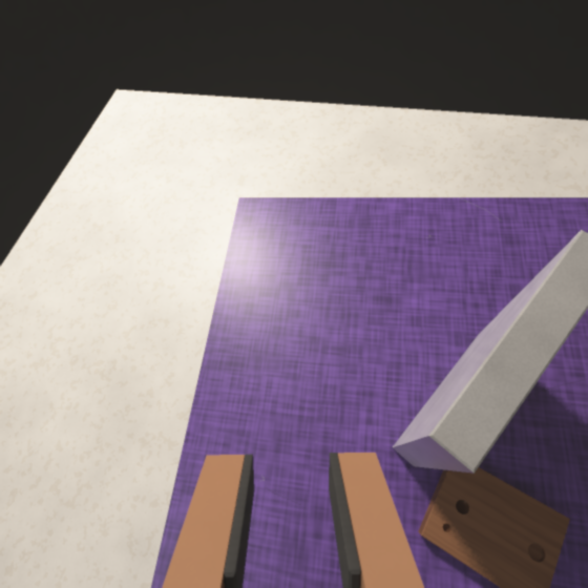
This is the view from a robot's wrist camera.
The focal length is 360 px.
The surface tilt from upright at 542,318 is 90 degrees.
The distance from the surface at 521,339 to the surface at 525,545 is 158 millimeters.
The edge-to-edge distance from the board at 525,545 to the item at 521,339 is 13 millimeters.
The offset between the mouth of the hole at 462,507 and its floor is 8 millimeters.
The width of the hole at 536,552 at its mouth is 9 millimeters.
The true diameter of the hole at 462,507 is 8 millimeters.
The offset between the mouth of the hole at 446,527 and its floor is 4 millimeters.
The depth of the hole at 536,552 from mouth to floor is 4 millimeters.
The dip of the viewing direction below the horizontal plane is 64 degrees.
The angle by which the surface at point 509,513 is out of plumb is 90 degrees.
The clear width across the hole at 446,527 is 5 millimeters.
